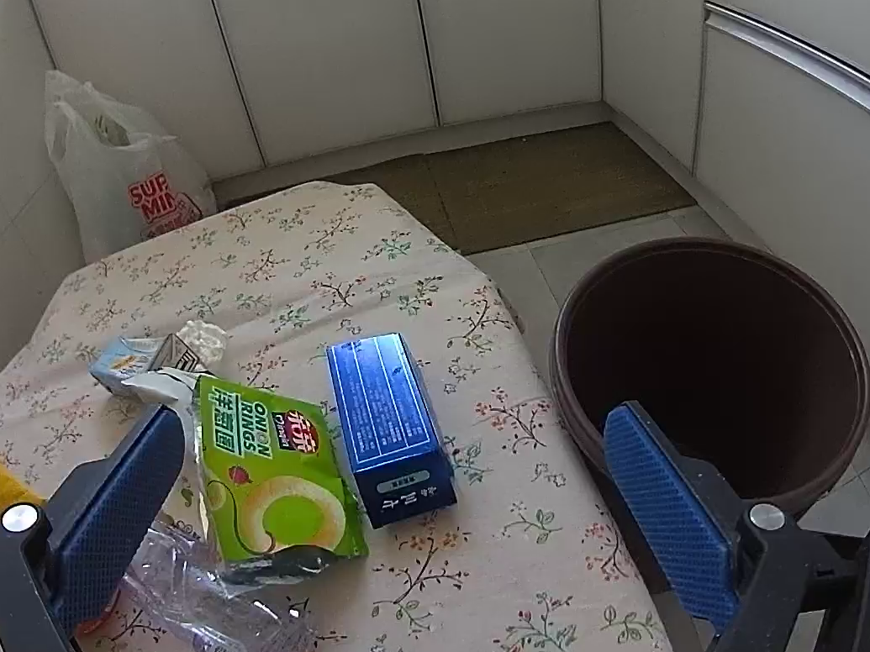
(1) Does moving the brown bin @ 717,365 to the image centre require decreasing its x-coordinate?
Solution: Yes.
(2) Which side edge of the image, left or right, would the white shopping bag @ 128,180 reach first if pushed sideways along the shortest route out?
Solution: Left.
